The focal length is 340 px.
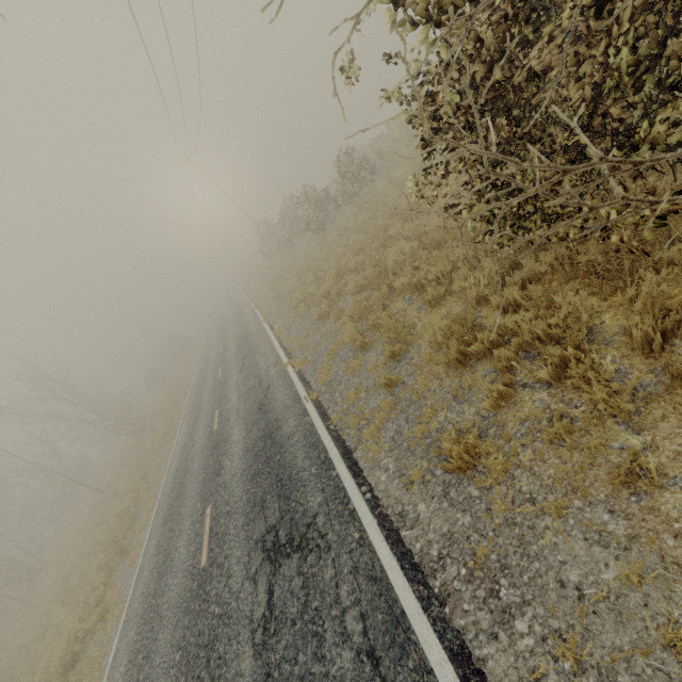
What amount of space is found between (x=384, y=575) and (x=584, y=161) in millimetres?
5232

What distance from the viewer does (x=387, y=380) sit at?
6289mm

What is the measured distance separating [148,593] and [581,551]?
9578 millimetres

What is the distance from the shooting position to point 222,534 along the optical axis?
716 cm

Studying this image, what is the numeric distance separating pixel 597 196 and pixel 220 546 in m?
8.91

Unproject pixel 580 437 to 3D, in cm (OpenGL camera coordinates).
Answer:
(235, -95, -336)

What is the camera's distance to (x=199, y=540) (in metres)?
7.76

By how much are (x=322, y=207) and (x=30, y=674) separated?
24.4 metres

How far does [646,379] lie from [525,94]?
3.04 m

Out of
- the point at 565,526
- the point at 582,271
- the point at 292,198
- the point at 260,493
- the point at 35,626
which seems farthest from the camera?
the point at 292,198

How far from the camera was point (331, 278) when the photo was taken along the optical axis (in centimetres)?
1294

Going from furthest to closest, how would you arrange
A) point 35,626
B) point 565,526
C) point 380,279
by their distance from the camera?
point 35,626
point 380,279
point 565,526

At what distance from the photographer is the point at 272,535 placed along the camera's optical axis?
5875mm

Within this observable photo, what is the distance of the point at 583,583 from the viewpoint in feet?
9.03

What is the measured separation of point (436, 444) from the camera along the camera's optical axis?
4.75 meters

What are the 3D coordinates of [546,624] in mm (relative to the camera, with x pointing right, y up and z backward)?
(1664, -2303, -2766)

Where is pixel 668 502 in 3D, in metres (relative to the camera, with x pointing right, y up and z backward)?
(2.57, -1.27, -2.67)

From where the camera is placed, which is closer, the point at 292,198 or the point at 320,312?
the point at 320,312

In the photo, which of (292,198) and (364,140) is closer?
(292,198)

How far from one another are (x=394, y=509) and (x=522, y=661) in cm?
198

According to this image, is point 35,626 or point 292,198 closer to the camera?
point 35,626
